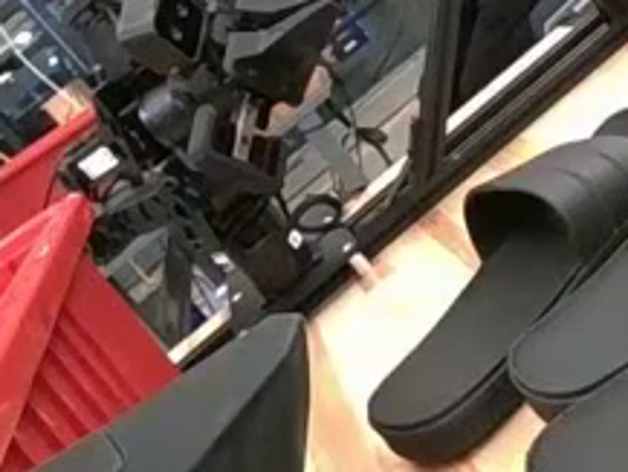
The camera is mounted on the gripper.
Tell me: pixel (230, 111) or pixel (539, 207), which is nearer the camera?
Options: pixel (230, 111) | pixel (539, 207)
pixel (539, 207)
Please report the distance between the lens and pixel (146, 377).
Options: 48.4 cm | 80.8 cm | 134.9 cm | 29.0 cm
48.4 cm
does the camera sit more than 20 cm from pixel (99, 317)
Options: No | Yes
Yes
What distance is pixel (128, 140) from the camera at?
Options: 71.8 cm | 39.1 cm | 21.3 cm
71.8 cm
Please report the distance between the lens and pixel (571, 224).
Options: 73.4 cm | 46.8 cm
46.8 cm
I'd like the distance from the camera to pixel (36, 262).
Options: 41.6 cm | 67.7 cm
41.6 cm
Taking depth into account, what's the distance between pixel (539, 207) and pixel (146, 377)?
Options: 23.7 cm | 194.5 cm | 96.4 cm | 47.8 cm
23.7 cm
